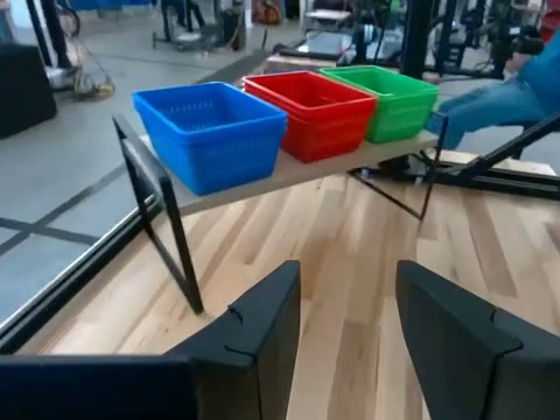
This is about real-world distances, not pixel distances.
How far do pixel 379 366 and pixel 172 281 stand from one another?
27.5 centimetres

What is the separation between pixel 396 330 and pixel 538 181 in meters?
0.520

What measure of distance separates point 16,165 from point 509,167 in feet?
9.762

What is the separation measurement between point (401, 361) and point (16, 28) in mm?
4654

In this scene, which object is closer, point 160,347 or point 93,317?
point 160,347

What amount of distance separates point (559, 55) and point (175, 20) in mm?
4900

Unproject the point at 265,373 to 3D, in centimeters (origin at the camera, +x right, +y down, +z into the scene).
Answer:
(-0.2, 2.7, 6.1)

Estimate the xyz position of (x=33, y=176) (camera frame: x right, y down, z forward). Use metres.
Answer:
(-1.573, -0.213, 2.590)

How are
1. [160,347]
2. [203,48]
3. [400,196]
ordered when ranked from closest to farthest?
[160,347]
[400,196]
[203,48]

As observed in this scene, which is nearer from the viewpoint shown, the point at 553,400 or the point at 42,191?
the point at 553,400

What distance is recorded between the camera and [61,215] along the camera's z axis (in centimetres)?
220.6

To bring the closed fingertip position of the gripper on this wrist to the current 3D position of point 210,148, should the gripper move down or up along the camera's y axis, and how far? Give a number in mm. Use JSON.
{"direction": "up", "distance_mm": 76}

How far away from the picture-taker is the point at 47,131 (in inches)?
127.51

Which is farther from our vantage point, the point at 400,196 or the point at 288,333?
the point at 400,196

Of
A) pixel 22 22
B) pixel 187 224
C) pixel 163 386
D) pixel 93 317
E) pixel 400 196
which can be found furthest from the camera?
pixel 22 22

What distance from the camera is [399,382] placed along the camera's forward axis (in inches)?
14.52

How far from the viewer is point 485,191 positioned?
70.3 cm

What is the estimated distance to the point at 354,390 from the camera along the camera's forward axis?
36.3 cm

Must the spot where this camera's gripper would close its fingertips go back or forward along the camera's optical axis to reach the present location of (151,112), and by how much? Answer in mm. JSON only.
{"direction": "forward", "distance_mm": 284}

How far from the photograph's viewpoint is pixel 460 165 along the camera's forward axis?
732 millimetres

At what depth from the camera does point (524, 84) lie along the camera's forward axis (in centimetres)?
199.4

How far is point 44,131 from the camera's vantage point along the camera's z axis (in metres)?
3.237

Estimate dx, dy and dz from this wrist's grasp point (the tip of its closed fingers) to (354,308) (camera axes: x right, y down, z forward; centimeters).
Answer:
(7.0, 10.1, 34.6)

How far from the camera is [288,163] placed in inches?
17.95

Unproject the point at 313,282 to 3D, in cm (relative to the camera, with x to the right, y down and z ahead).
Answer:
(4.5, 9.6, 49.3)

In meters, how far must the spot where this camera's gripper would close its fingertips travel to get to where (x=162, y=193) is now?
0.280

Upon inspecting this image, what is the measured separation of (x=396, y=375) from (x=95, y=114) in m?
3.810
